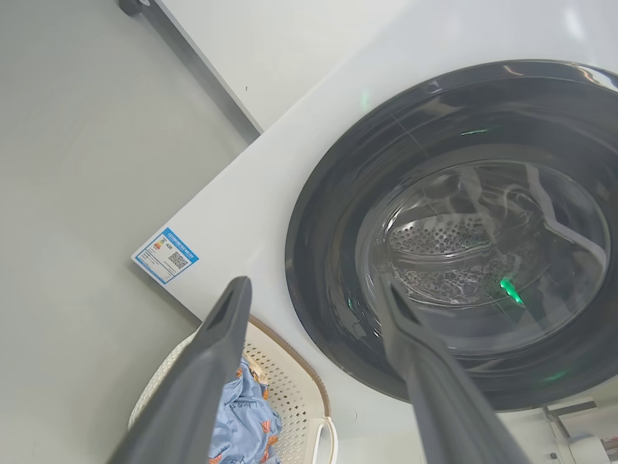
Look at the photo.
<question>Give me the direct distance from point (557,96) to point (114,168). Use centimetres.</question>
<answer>71.8 cm</answer>
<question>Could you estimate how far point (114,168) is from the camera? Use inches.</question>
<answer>25.1 in</answer>
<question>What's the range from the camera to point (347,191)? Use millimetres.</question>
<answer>381 mm</answer>
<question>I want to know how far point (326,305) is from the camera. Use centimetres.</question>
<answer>45.2 cm</answer>
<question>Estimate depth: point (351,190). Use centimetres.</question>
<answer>38.0 cm</answer>
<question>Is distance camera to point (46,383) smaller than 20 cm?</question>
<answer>no</answer>
